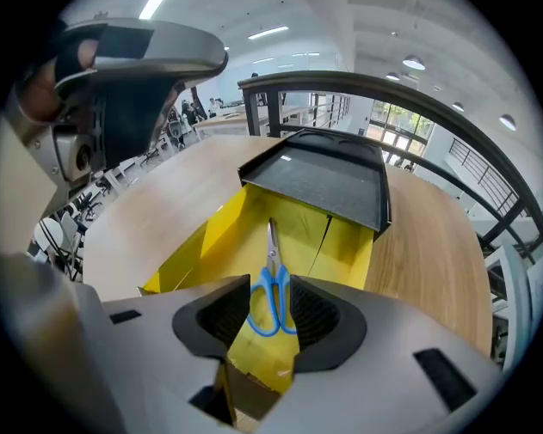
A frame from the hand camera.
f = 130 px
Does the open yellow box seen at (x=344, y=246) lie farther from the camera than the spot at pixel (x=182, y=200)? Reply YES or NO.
NO.
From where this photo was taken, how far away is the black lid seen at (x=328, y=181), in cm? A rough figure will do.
17 cm or so.
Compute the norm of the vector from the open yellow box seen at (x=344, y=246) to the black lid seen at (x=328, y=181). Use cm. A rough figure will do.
Best guess: 9 cm.
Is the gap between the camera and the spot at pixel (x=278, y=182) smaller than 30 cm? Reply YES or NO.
YES.
